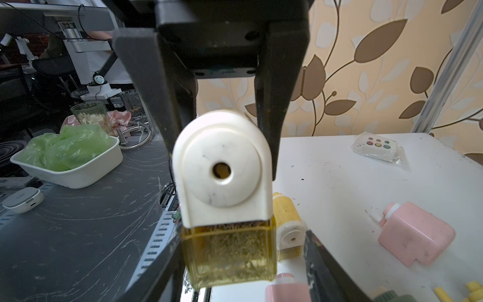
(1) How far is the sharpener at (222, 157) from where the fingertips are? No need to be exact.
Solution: 0.05 meters from the fingertips.
